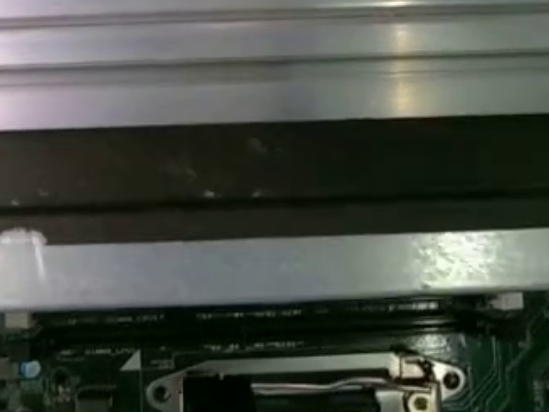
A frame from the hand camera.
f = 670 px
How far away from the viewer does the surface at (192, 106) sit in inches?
9.7 in
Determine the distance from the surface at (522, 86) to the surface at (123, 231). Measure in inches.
9.2 in
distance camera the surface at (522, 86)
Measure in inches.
10.5 in
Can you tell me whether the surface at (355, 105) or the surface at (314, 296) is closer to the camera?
the surface at (314, 296)
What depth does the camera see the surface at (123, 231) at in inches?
2.6 in
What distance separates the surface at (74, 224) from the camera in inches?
2.6 in
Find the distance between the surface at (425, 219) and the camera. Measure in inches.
2.8 in
